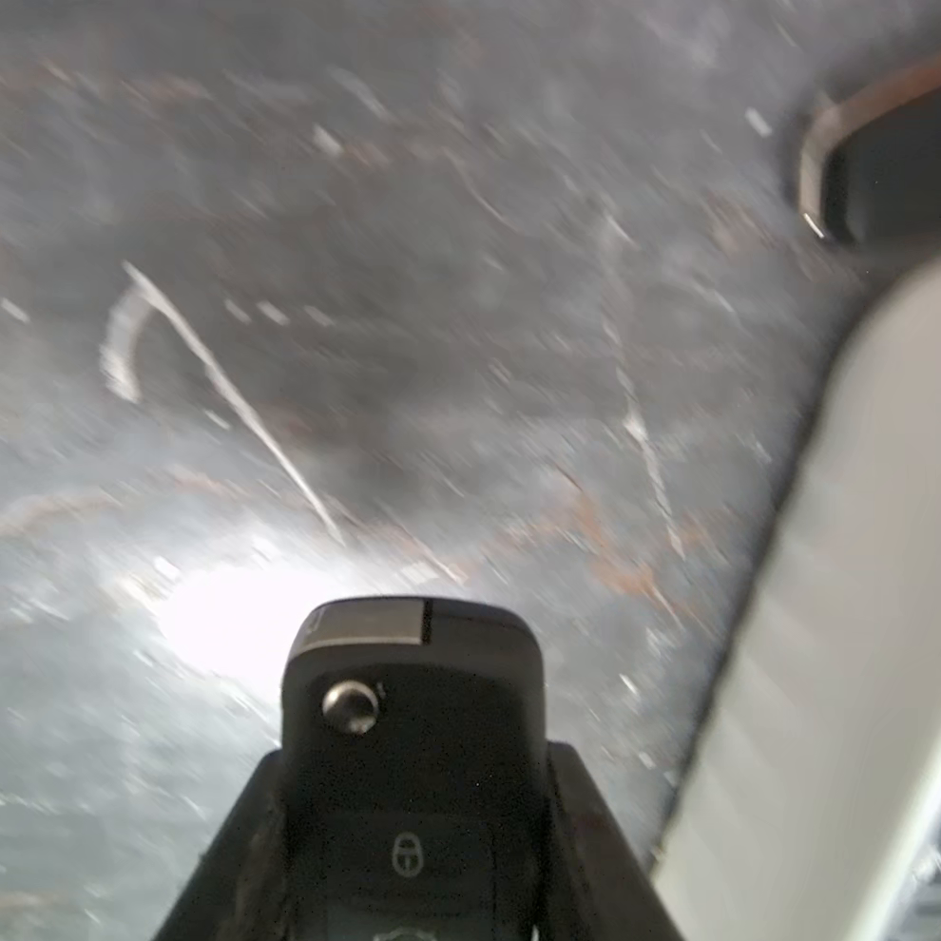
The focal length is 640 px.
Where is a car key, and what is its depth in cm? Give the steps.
Location: (414, 680)
Edges: (286, 811), (544, 811)
Size in the image = 544 − 286 = 258 px
Physical size ≈ 3.2 cm
Distance = focal length × physical size / size in the image = 640 × 3.2 / 258 = 7.9 cm
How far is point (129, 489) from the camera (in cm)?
14.1
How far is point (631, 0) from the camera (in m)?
0.132
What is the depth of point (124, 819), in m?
0.160
